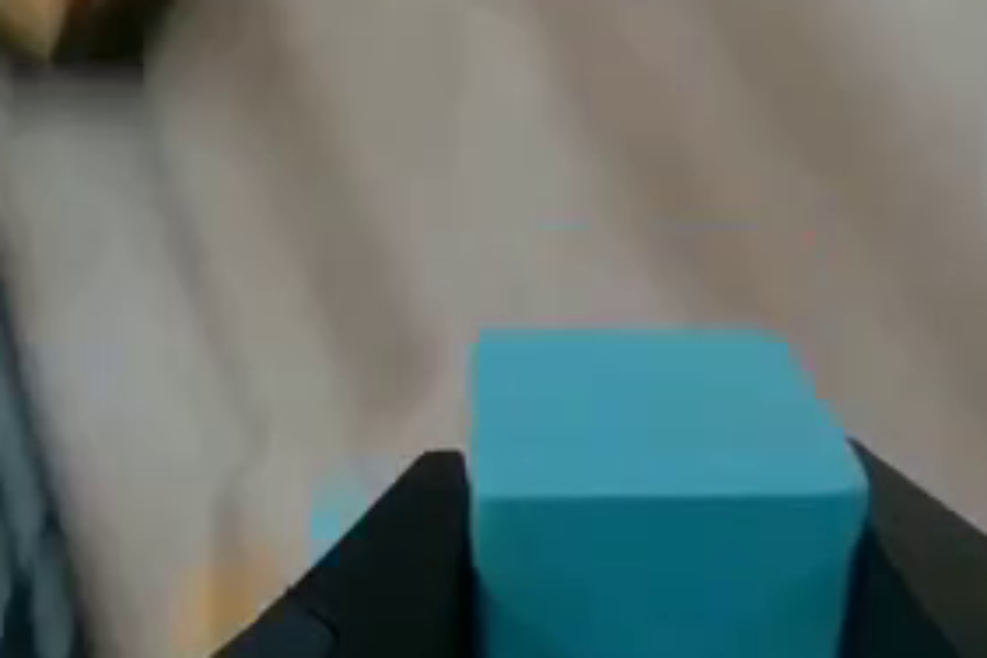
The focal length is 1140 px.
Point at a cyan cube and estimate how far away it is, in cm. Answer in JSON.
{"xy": [656, 561], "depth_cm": 8.2}
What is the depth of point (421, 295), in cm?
40.0
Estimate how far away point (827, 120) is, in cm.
30.7
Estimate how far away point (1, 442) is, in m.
0.581
